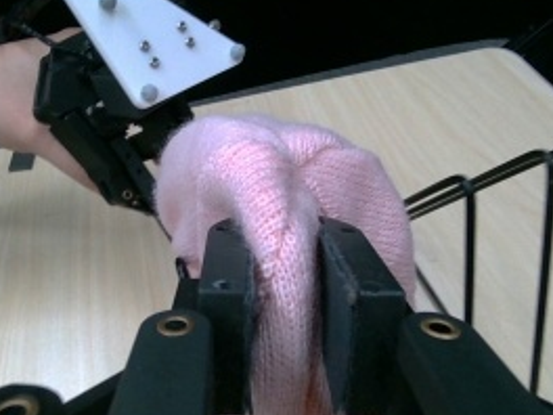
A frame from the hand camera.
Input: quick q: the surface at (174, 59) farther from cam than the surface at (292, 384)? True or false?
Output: true
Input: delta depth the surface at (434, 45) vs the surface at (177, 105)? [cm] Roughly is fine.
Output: 101
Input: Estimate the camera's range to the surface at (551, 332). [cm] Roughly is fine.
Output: 31
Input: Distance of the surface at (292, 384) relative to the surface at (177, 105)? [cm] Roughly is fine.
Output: 20
